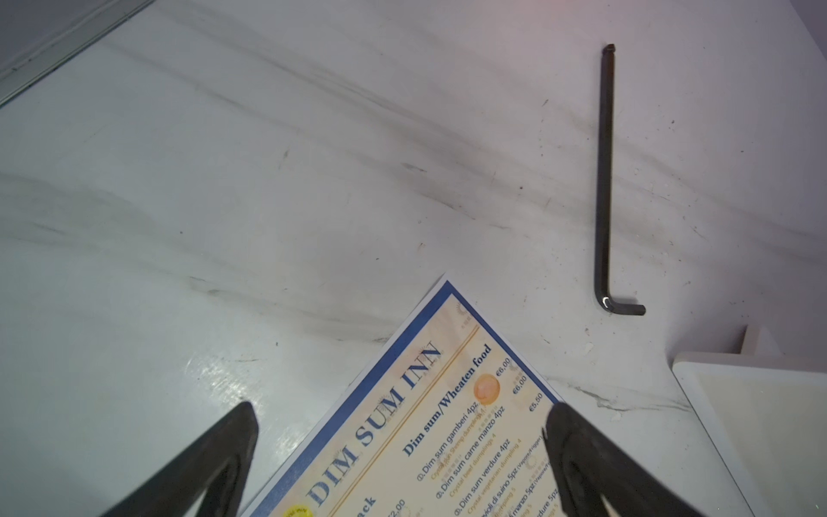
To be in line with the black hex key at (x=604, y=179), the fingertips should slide 0.152 m right.
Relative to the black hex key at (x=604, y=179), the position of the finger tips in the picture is lower.
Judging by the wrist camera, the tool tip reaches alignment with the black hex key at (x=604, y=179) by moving up.
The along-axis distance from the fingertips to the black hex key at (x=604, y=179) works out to 0.161 m.
